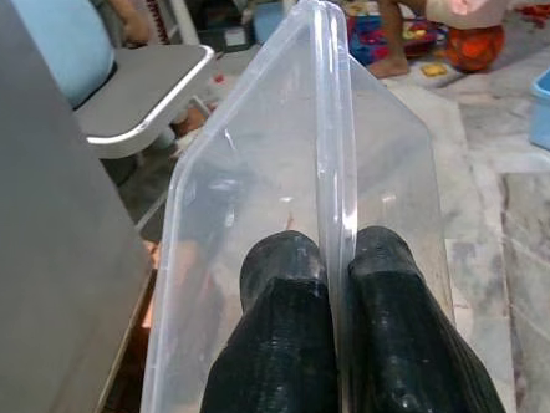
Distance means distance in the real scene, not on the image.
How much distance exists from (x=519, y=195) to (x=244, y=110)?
4.066 feet

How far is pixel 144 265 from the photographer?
2.973ft

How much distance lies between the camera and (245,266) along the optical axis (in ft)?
0.30

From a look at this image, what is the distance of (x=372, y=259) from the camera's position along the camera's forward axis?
8.0cm

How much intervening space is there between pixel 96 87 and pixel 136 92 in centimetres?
11.0

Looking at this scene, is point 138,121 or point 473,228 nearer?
point 138,121

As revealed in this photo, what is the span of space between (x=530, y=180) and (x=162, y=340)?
1304 millimetres

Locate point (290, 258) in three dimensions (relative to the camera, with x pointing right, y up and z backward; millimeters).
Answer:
(2, -8, -81)

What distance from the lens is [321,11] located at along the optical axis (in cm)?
12.0

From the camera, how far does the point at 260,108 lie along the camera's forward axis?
0.14 meters

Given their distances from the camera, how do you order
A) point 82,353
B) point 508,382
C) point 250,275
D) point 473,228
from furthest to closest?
1. point 473,228
2. point 508,382
3. point 82,353
4. point 250,275

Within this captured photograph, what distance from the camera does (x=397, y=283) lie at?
7.1 centimetres

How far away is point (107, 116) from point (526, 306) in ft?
3.00

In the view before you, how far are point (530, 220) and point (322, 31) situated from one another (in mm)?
1201

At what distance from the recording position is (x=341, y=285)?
81mm

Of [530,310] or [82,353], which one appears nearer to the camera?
[82,353]

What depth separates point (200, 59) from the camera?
1.11m

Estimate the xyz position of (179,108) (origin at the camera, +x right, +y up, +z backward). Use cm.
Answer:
(-19.2, 19.6, -103.3)

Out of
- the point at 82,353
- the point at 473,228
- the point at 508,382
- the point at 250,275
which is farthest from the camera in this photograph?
the point at 473,228

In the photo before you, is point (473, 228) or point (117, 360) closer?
point (117, 360)

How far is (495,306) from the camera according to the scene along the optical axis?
100.8cm

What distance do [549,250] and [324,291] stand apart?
3.866 feet

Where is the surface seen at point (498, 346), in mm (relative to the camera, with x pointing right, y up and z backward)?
(427, -268, -947)
